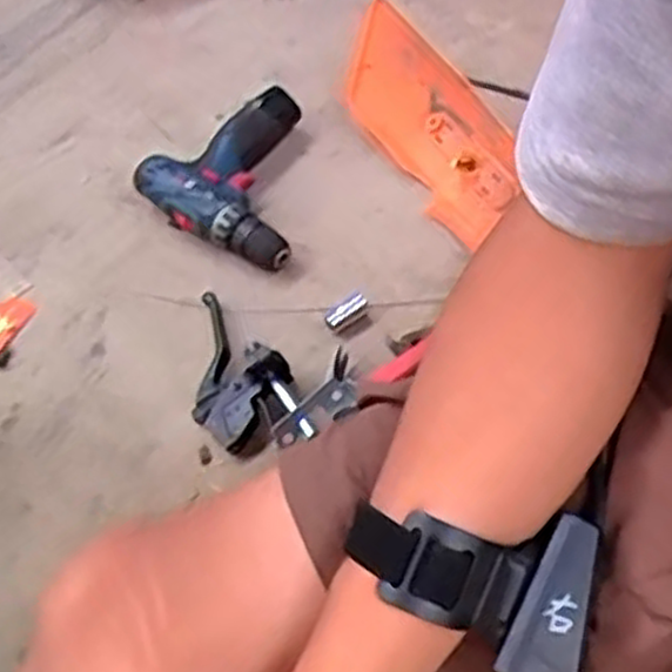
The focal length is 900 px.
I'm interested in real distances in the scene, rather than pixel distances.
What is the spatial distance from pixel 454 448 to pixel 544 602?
0.223ft

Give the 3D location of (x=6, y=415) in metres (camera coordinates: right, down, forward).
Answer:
(-0.286, 0.070, 0.818)

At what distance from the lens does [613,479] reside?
35.9cm

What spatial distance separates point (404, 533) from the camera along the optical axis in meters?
0.334

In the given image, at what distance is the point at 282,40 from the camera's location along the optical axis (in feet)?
3.602

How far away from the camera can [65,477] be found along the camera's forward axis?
771 mm

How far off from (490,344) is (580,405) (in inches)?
1.66

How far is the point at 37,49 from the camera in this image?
1191 mm

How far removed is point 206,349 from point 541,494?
0.531 metres

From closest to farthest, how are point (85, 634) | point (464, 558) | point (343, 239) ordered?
point (464, 558) < point (85, 634) < point (343, 239)

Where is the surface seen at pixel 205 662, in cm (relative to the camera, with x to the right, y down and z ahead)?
(-5.3, 13.3, 37.1)

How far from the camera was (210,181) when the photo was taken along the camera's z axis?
917mm

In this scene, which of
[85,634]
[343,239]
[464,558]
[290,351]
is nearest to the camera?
[464,558]

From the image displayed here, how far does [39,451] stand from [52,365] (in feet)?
0.296

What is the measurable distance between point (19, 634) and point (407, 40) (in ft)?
2.328

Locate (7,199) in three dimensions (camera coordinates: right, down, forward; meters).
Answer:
(-0.351, -0.147, 1.014)

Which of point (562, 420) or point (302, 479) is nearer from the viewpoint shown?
point (562, 420)

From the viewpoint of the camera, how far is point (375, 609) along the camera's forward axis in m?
0.331

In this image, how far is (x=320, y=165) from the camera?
973mm

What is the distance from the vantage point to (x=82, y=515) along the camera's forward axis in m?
0.746

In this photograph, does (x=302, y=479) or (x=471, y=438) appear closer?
(x=471, y=438)

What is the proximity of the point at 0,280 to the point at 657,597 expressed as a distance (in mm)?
747
